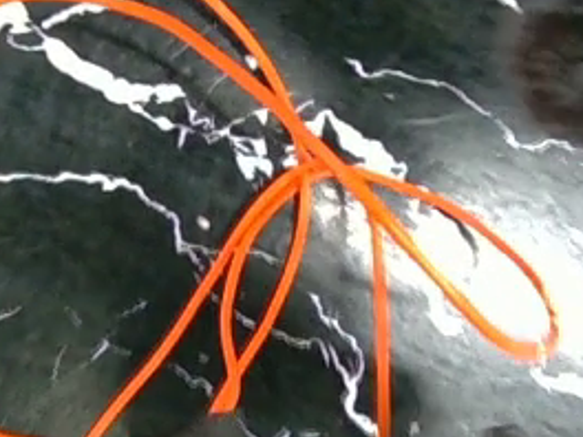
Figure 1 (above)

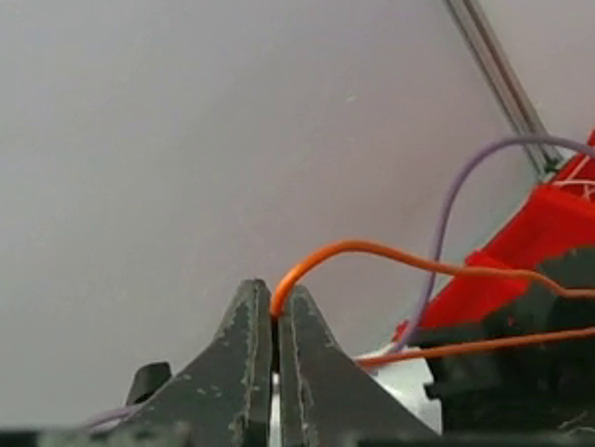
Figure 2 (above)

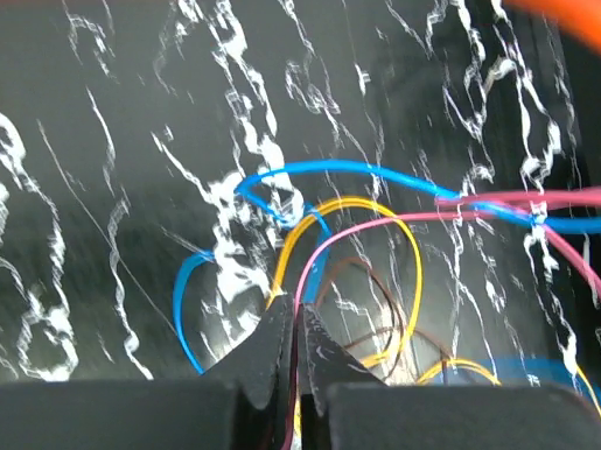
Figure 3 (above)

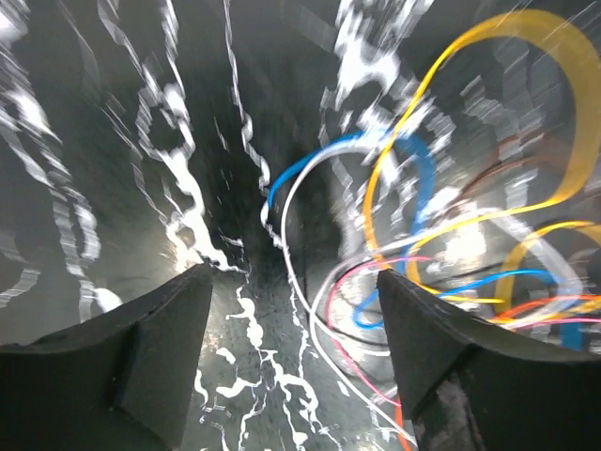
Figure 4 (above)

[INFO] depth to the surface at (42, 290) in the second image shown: 87 cm
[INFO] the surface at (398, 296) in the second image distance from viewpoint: 111 cm
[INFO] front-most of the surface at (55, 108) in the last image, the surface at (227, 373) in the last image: The surface at (55, 108) in the last image
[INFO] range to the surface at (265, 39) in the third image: 28 cm
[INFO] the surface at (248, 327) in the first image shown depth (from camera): 17 cm
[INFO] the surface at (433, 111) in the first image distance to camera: 17 cm
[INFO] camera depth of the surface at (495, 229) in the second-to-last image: 31 cm
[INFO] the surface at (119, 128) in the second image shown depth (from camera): 85 cm
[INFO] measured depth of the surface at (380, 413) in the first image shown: 17 cm
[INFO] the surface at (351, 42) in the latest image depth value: 18 cm
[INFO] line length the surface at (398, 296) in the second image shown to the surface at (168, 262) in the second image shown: 35 cm
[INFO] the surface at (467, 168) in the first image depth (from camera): 17 cm
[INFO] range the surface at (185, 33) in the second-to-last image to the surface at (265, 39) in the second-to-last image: 5 cm
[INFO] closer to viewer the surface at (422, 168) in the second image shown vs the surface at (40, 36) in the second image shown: The surface at (40, 36) in the second image shown
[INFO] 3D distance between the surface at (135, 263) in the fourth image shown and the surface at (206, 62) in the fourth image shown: 10 cm
